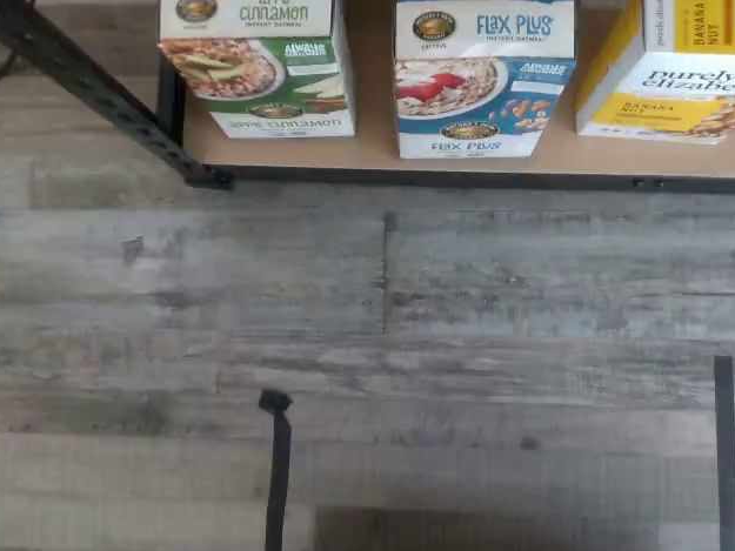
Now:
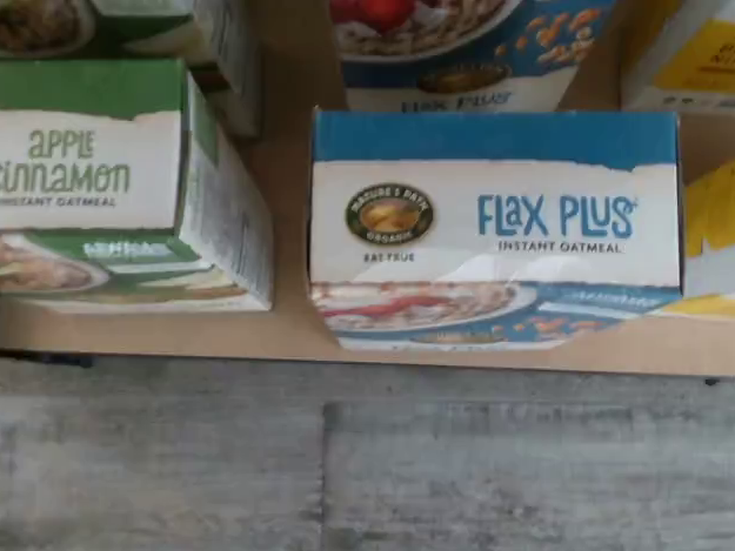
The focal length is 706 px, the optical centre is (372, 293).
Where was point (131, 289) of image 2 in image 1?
[287, 96]
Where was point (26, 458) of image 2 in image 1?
[191, 250]
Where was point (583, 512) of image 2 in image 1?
[556, 280]
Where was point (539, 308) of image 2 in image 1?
[511, 89]
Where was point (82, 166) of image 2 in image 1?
[285, 7]
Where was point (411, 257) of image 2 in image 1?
[444, 45]
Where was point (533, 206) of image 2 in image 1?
[503, 20]
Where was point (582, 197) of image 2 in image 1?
[527, 16]
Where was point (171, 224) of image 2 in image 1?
[328, 34]
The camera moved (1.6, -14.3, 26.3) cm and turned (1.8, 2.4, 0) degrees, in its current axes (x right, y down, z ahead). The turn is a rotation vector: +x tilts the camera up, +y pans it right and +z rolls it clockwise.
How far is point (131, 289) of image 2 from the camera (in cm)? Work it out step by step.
Same point in image 1: (287, 96)
Lens distortion: small
Corrected for the turn = (287, 96) rotated by (-1.8, -2.4, 0) degrees = (258, 119)
Parallax in y = 119 - 289 = -170 px
Pixels from centre = 119 - 293 = -174 px
Depth = (focal length * move down - pixels from centre * move ahead) / parallax = (706 * (-14.3) - (-174) * 26.3) / (-170) = (-10095.8 - (-4576.2)) / (-170) = -5519.6 / (-170) = 32.5 cm
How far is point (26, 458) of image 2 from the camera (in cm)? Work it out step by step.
Same point in image 1: (191, 250)
Lens distortion: small
Corrected for the turn = (191, 250) rotated by (-1.8, -2.4, 0) degrees = (159, 272)
Parallax in y = 272 - 458 = -186 px
Pixels from centre = 272 - 293 = -21 px
Depth = (focal length * move down - pixels from centre * move ahead) / parallax = (706 * (-14.3) - (-21) * 26.3) / (-186) = (-10095.8 - (-552.3)) / (-186) = -9543.5 / (-186) = 51.3 cm
